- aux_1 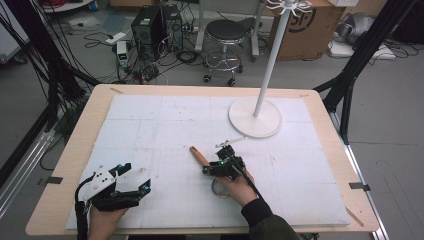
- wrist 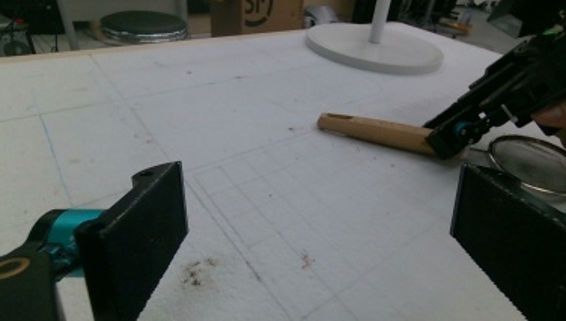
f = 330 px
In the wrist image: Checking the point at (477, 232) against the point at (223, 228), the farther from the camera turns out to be the point at (223, 228).
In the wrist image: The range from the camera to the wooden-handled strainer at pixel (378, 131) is 28.1 cm.
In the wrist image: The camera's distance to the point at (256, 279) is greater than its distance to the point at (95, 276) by 9.6 cm.
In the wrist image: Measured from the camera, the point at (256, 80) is 38.4 cm away.
